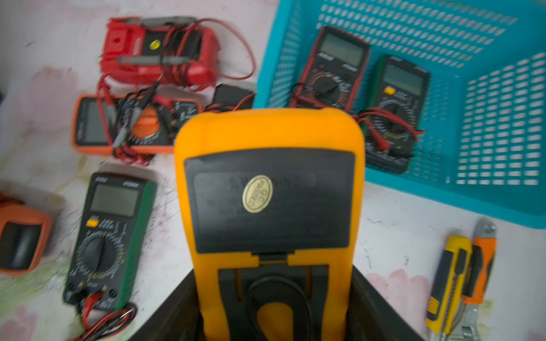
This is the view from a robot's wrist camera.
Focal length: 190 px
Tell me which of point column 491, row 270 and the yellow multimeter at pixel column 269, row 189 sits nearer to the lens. The closer one is the yellow multimeter at pixel column 269, row 189.
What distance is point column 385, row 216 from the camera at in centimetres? It's about 30.1 cm away.
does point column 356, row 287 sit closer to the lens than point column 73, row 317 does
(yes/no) yes
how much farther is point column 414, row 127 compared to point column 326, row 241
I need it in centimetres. Around 21.1 cm deeper.
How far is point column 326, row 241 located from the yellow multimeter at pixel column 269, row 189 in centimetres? It comes to 2.7 cm.
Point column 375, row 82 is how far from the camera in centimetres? The camera is 29.7 cm from point column 375, row 82.
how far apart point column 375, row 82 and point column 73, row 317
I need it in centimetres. Best guess: 54.5 cm.
